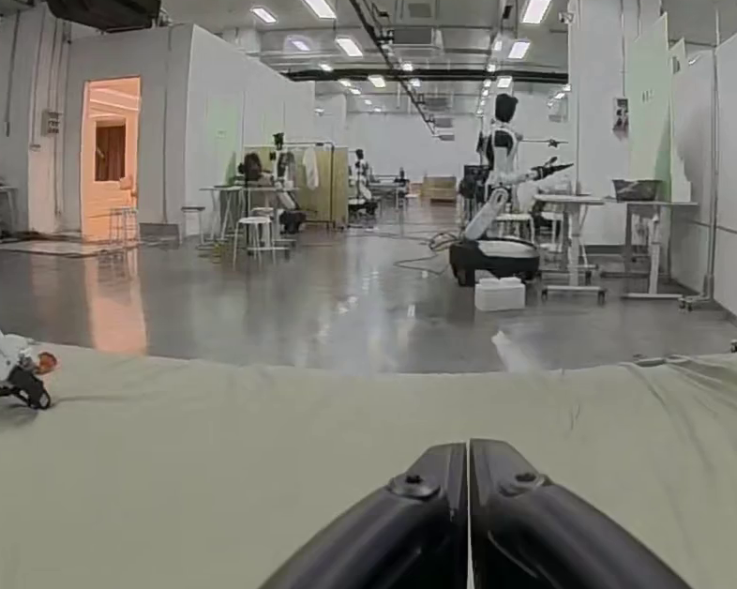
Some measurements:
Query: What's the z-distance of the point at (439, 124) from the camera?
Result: Roughly 275.5 in.
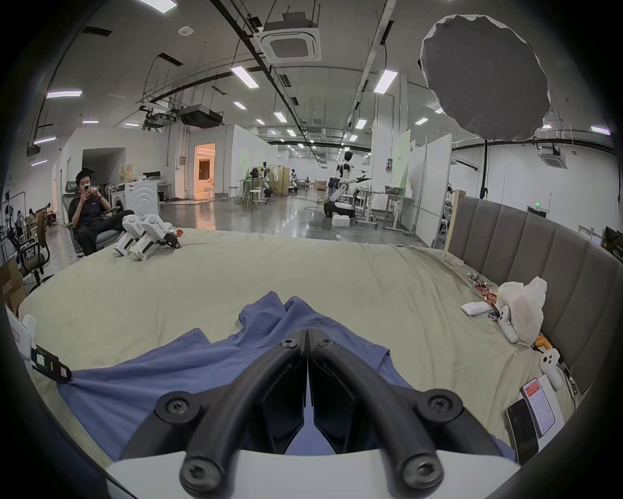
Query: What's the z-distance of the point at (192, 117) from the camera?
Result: Roughly 172.8 in.
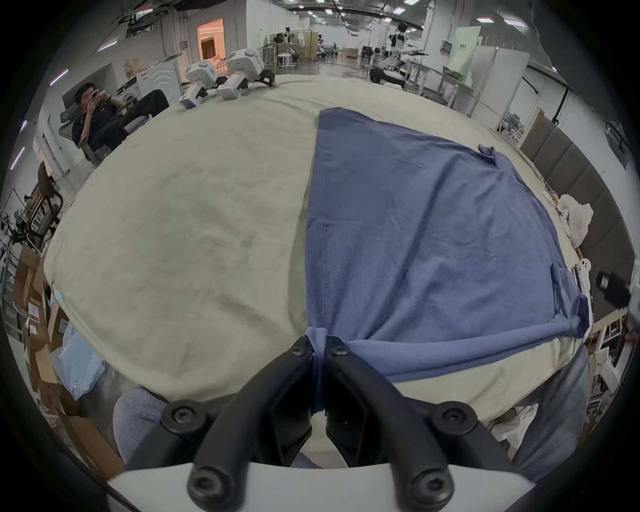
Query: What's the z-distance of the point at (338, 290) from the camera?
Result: Roughly 5.9 in.
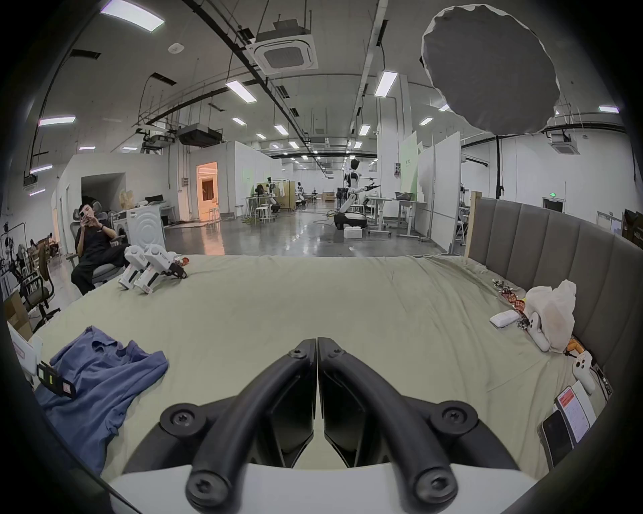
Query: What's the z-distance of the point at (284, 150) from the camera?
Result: Roughly 259.8 in.
